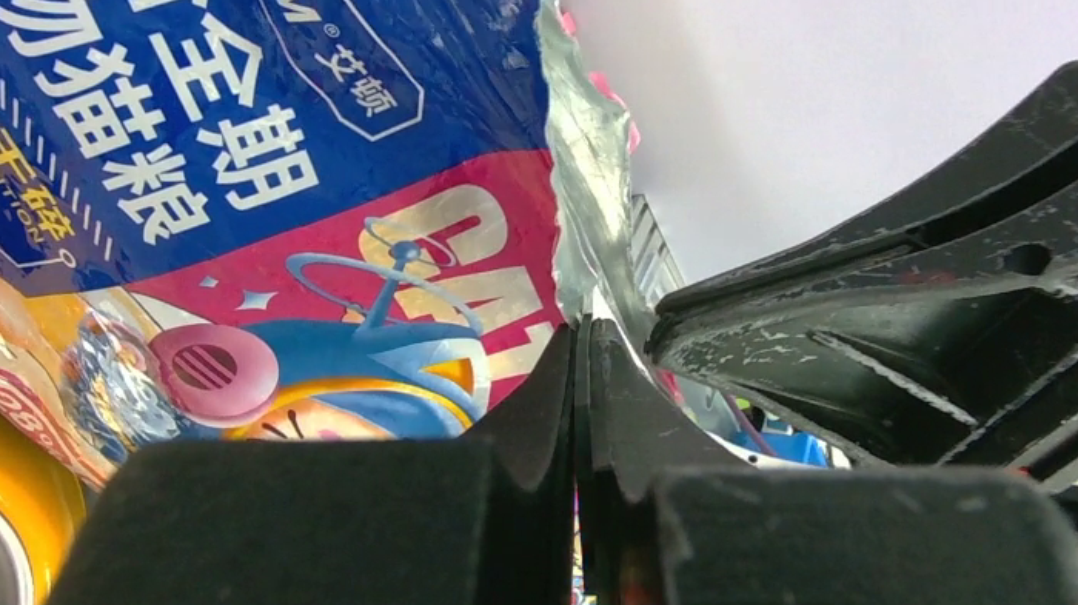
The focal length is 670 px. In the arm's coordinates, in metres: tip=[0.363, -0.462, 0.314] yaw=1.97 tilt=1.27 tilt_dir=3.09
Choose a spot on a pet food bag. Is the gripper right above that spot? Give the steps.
Pet food bag: at (242, 211)
Spot straight below the gripper: (472, 334)
Offset right in the image ≈ -0.043 m
Offset up in the image ≈ 0.028 m
Image right, in the arm's axes = (cos(yaw), sin(yaw)) = (cos(1.97), sin(1.97)) = (-0.389, 0.921)
Image up, in the arm's axes = (-sin(yaw), cos(yaw)) = (-0.921, -0.389)
Move = offset right × image right + offset up × image up = -0.043 × (-0.389, 0.921) + 0.028 × (-0.921, -0.389) = (-0.009, -0.050) m
Goal = tip + move = (0.363, -0.462) + (-0.009, -0.050) = (0.354, -0.512) m
Distance to move = √((-0.009)² + (-0.050)²) = 0.051 m
Lined up (within 0.02 m)? 0.051 ≥ 0.02, so no
